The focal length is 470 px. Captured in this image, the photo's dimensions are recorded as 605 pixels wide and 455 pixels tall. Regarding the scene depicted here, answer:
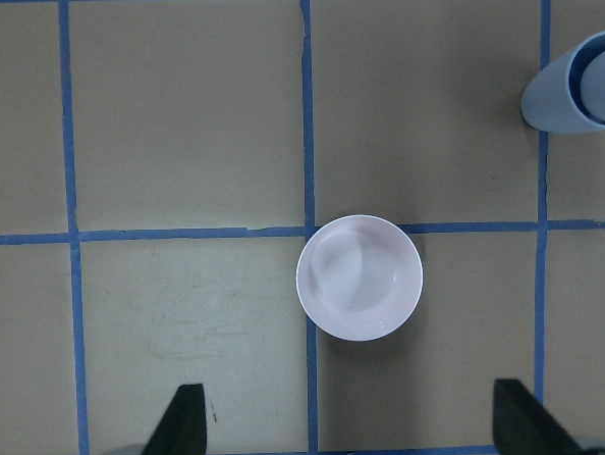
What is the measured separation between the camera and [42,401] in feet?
1.62

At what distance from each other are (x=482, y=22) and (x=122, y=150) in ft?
1.25

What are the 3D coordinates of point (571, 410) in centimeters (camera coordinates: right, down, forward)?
(28.5, 19.4, 49.6)

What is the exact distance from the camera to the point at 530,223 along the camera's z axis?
0.48 m

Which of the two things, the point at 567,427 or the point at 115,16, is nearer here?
the point at 115,16

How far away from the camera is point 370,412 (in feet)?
1.62

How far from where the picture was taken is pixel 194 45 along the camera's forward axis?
467 millimetres

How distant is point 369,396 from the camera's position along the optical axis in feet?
1.62

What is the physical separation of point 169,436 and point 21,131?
45.7cm

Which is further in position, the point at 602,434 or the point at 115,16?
the point at 602,434

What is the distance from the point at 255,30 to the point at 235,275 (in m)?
0.25

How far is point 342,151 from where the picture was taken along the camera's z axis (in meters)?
0.48

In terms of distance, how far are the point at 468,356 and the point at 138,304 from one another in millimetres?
345

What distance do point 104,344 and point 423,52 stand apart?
0.44 meters

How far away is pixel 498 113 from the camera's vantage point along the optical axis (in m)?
0.47

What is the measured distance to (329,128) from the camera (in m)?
0.47

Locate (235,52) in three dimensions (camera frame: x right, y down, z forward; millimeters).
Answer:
(-66, -173, 468)

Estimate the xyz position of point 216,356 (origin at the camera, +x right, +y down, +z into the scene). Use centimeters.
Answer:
(-8.9, 13.3, 49.0)

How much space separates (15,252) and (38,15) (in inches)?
9.28

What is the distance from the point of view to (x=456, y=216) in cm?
48.1

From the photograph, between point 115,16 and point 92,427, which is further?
point 92,427
